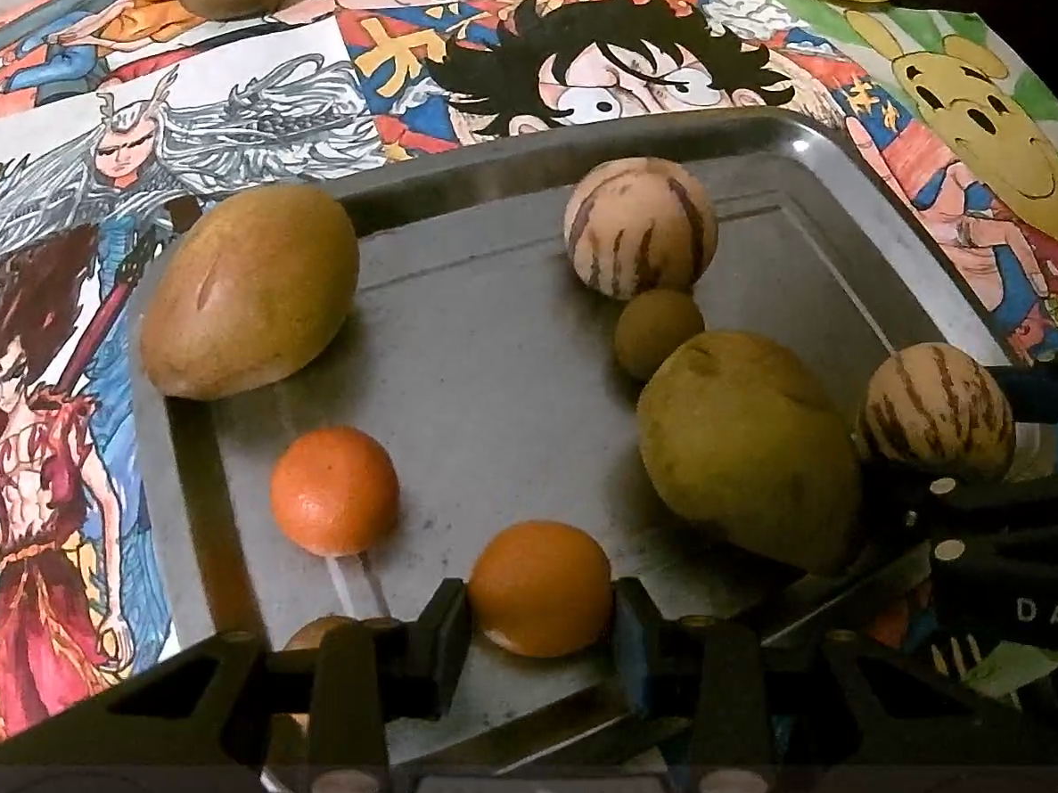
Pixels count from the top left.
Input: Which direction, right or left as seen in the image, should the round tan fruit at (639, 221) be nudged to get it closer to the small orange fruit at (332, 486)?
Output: left
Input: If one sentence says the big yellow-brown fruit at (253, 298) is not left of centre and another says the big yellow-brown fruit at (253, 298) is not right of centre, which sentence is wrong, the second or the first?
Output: the first
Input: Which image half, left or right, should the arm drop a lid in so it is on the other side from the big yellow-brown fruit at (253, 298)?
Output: right
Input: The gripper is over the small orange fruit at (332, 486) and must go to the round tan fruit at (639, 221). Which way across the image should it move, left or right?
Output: right
